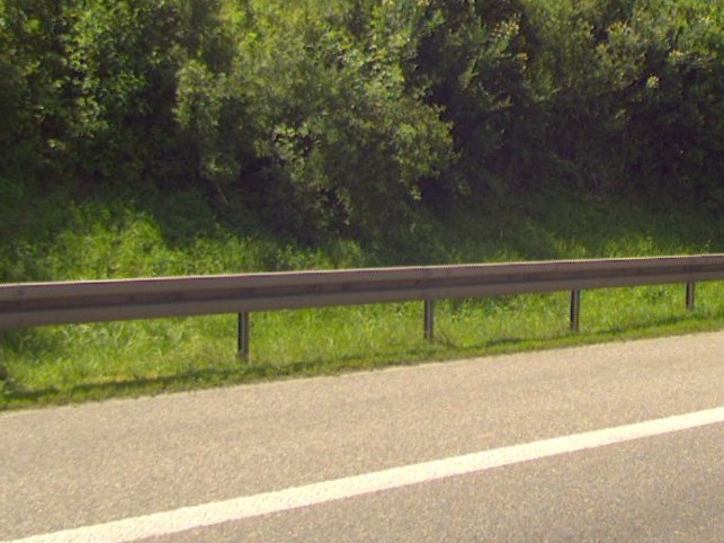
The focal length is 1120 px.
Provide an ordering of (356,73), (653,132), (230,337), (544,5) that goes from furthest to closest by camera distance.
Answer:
(653,132) > (544,5) > (356,73) > (230,337)

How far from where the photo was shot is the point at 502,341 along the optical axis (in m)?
10.5

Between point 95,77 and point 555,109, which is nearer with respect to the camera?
point 95,77

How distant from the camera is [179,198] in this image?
13.5 metres

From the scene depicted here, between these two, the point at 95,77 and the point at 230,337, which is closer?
the point at 230,337

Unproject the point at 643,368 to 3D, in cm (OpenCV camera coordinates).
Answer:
(237, 78, 927)

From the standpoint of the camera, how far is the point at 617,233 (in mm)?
17275

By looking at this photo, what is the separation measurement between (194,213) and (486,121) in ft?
17.8

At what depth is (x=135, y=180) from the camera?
13473 mm

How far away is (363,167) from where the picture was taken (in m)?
14.2

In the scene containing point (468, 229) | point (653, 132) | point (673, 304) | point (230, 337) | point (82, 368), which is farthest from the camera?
point (653, 132)

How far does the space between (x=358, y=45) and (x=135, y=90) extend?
2762mm

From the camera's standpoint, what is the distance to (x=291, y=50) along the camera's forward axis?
13642 mm

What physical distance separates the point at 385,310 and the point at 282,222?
375 cm

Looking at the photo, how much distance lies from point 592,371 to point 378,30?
7.57m

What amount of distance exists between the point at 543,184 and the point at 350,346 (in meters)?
8.52

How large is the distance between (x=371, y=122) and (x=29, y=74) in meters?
4.11

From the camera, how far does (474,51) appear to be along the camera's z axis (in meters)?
16.5

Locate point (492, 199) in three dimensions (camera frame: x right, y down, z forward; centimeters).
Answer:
(200, -104, 1684)

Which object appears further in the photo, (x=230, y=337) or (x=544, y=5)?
(x=544, y=5)

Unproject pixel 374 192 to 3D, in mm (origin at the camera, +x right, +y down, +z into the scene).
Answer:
(182, -993, 14474)

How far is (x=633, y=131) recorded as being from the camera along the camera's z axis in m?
19.5

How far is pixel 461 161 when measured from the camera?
16367 millimetres
